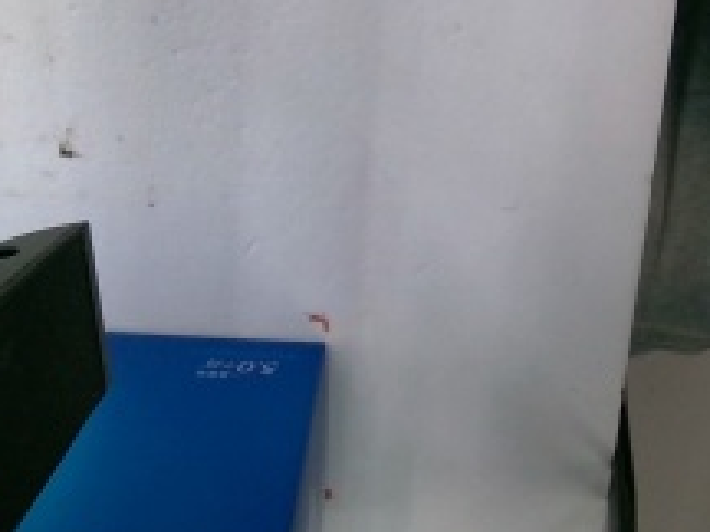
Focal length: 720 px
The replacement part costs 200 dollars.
From where this photo was taken, how far away is the box located at (156, 481)? A rough figure will do. Reply in plain English.
Answer:
The box located at (156, 481) sits 241mm from the camera.
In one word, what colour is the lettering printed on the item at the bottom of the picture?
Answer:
White
depth check: the point at (573, 487) vs the point at (359, 136), which is farther
Reply in plain English.
Answer:
When the point at (573, 487) and the point at (359, 136) are compared by camera distance, the farther is the point at (573, 487).
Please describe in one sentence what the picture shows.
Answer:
A blue box with pale lettering lies on a marked white surface, with a dark object at the left edge and grey areas beyond the surface at the right.
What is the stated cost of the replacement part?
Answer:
200 dollars
Of the point at (599, 152) and the point at (517, 471), which sits deeper in the scene? Reply in plain English.
Answer:
Ranking the point at (599, 152) and the point at (517, 471) by depth, the farther comes out as the point at (517, 471).
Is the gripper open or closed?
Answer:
It cannot be determined from this picture whether the gripper is open or closed.
